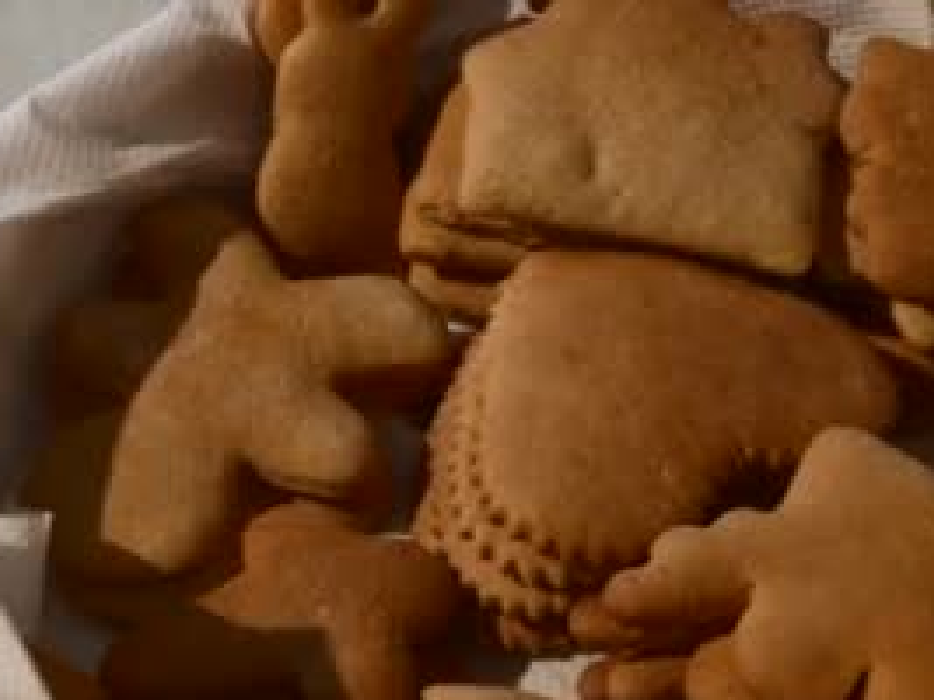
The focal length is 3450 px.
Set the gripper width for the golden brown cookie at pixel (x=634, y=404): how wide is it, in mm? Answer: 87mm
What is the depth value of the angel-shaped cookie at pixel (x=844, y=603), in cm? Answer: 64.4cm
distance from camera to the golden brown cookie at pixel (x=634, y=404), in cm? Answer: 67.1cm
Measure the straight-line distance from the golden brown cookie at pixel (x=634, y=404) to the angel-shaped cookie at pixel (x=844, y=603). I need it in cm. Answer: 6.0cm
